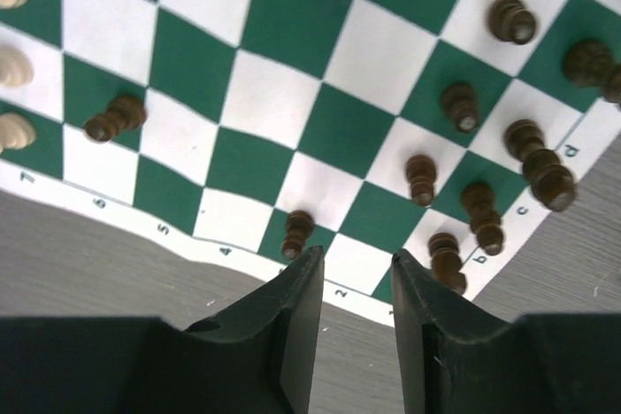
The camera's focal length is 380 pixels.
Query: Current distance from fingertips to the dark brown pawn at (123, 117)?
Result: 0.121m
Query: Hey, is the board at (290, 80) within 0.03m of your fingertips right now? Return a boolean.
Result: false
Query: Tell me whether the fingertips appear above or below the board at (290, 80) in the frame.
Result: below
